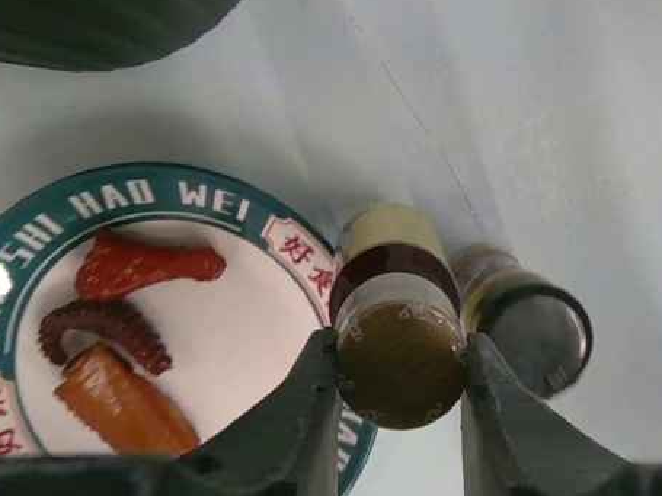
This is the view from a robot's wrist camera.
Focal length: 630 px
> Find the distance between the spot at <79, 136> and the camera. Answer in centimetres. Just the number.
30.6
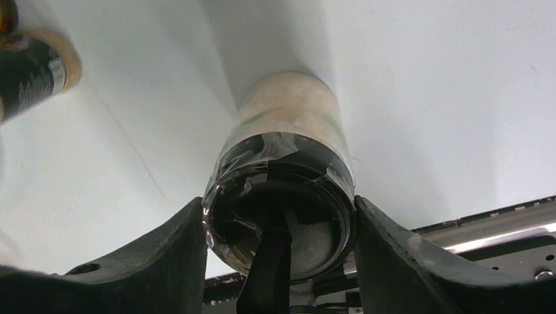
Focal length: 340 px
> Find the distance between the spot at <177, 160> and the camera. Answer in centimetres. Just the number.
25.0
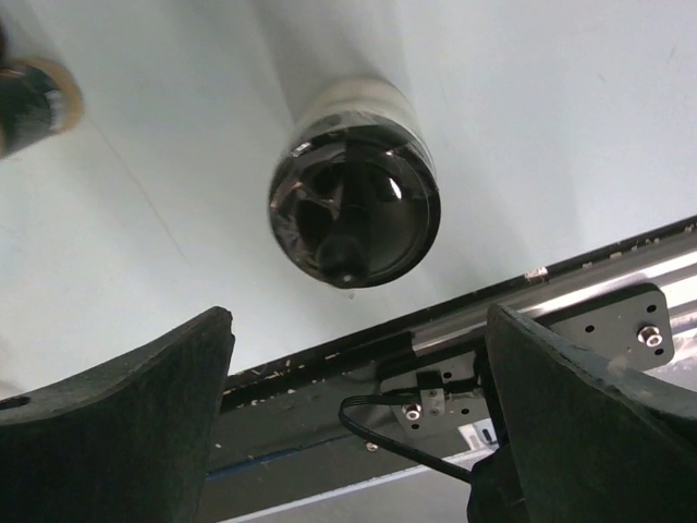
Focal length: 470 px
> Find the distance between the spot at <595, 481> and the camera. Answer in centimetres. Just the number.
8.1
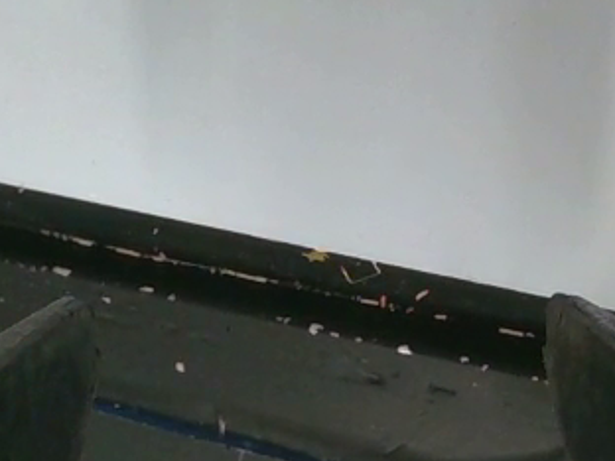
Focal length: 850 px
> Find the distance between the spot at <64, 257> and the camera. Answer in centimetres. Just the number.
33.5
